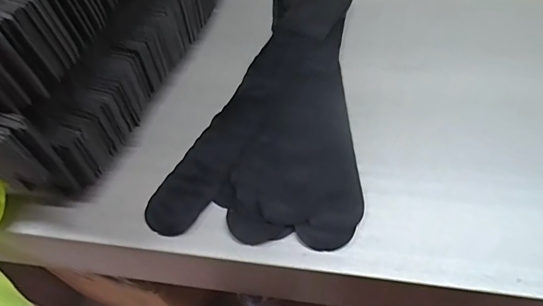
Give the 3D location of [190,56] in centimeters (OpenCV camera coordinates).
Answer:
(-11.5, -13.8, 59.5)

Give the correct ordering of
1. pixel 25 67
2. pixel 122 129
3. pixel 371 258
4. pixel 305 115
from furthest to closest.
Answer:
pixel 305 115
pixel 122 129
pixel 371 258
pixel 25 67

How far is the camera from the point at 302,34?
1.977 feet

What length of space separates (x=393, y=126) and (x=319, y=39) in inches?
6.81

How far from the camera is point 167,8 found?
0.506m

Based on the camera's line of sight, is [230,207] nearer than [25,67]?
No

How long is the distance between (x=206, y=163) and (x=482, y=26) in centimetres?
46.7

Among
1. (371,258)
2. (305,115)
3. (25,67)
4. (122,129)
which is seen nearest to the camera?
(25,67)

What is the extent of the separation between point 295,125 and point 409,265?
205 millimetres

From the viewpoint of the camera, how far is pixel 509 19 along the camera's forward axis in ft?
2.102

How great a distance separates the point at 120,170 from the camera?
20.00 inches

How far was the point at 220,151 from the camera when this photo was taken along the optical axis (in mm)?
505

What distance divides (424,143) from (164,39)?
0.342 m

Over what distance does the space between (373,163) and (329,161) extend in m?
0.051

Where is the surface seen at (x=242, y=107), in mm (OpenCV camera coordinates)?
(-37, -59, 544)

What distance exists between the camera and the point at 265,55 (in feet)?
1.922

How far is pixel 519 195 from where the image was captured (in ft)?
1.488

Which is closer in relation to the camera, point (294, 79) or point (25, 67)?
point (25, 67)

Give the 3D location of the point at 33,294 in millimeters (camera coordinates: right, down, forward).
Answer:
(-512, 303, 916)

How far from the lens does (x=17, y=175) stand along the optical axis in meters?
0.403

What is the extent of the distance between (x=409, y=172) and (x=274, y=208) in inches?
6.37

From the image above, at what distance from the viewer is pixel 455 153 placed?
0.487 metres

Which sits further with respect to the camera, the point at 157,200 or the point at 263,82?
the point at 263,82
